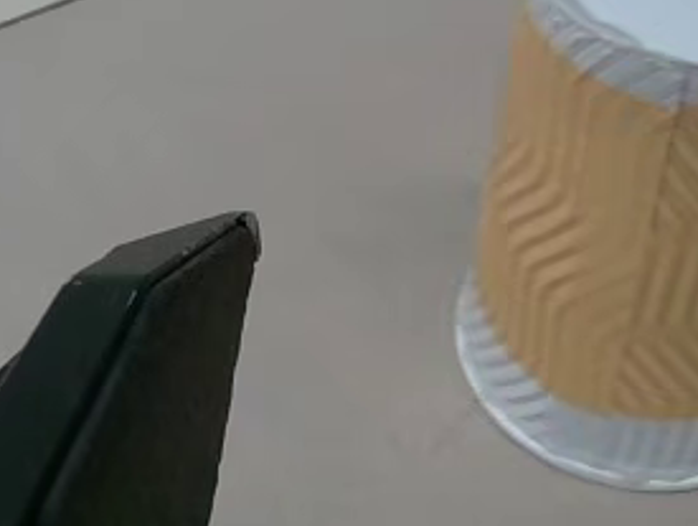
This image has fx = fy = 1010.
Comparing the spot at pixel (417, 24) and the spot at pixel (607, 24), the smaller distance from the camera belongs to the spot at pixel (607, 24).
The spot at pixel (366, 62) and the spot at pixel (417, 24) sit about 0.8 inches from each other.
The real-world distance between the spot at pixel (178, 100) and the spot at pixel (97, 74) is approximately 1.0 inches.
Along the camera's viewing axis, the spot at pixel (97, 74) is 10.4 inches out.
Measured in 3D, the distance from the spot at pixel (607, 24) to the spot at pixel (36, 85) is 6.9 inches.
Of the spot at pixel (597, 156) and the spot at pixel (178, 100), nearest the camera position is the spot at pixel (597, 156).
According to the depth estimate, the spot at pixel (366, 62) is 10.2 inches from the camera.
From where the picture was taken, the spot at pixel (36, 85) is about 10.4 inches away.
